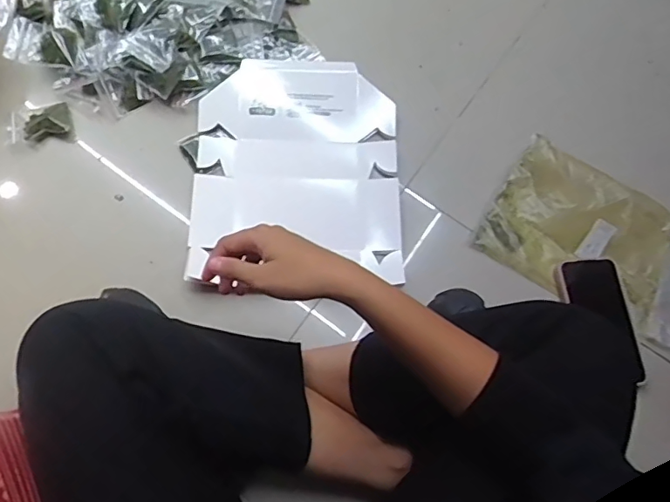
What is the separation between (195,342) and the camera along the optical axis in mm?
505

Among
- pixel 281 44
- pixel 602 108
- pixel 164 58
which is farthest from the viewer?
pixel 602 108

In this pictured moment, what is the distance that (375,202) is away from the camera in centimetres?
75.1

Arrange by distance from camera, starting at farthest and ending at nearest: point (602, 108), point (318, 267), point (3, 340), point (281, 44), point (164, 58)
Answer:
point (602, 108) → point (281, 44) → point (164, 58) → point (3, 340) → point (318, 267)

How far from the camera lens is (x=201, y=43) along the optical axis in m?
0.796

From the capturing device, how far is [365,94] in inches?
30.34

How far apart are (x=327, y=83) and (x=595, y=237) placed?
43.5 centimetres

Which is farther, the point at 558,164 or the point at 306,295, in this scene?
the point at 558,164

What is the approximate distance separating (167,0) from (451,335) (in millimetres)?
671

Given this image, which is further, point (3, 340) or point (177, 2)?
point (177, 2)

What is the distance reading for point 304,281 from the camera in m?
0.417

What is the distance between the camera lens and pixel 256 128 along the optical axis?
29.93 inches

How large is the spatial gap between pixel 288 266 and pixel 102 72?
1.709ft

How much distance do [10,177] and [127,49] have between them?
250mm

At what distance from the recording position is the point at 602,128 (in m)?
1.197

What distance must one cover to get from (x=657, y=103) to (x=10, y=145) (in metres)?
1.154

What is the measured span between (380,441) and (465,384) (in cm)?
17.4

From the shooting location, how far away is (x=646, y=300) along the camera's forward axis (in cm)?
73.2

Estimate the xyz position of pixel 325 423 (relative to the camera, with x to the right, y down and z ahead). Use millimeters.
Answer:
(-10, 181, 548)

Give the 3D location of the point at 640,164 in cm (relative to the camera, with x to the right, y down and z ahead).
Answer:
(68.1, -19.4, 121.8)

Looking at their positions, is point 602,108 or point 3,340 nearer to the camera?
point 3,340

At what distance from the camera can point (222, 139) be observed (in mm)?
750

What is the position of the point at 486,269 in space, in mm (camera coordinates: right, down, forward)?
(203, 25, 722)
